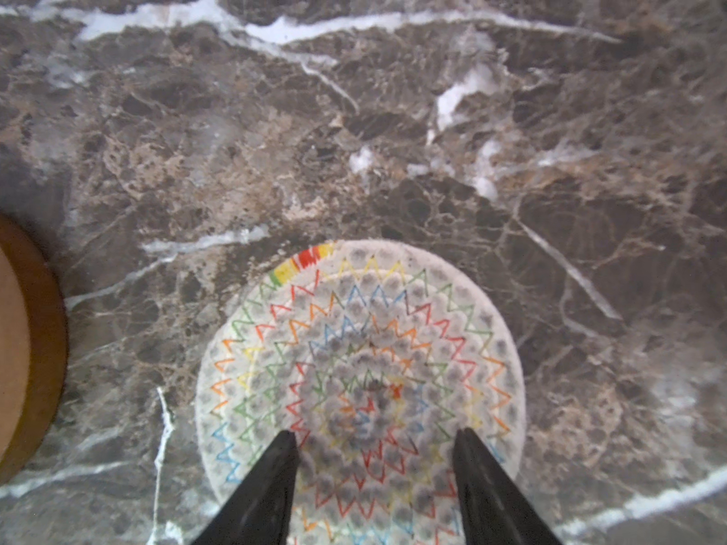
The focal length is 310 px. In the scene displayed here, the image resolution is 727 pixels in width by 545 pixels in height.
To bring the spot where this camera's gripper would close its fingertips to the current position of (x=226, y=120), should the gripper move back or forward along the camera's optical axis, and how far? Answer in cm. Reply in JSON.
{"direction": "forward", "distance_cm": 1.9}

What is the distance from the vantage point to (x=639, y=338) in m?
0.098

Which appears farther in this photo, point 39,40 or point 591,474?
point 39,40

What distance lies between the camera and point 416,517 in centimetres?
9.6

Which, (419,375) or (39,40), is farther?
(39,40)

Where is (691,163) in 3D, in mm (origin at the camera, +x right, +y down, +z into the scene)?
(110, -34, 99)

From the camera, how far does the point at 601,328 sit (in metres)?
0.099

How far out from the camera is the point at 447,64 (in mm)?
107

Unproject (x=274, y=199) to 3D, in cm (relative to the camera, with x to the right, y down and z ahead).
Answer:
(-3.2, -2.4, 11.0)

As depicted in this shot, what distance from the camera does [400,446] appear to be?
98 mm

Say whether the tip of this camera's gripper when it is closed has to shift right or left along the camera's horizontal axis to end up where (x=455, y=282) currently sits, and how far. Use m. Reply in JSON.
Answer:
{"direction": "right", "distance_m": 0.028}

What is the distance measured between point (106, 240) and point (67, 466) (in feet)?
0.254

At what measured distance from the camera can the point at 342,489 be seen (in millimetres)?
99

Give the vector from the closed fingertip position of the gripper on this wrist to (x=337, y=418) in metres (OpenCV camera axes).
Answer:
(-0.010, -0.006, 0.004)

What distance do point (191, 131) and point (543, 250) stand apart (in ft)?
0.430

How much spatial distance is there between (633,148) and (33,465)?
0.235m

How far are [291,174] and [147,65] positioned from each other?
6.9 centimetres

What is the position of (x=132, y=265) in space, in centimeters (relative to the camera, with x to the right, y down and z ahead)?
(-8.3, -0.2, 11.3)

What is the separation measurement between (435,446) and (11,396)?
0.139 metres

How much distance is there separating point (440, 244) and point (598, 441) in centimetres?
7.9

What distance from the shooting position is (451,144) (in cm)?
10.6

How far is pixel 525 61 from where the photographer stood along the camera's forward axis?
105mm

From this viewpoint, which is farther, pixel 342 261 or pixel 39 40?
pixel 39 40

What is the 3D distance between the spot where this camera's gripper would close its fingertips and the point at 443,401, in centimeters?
2.7

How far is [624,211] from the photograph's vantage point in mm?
100
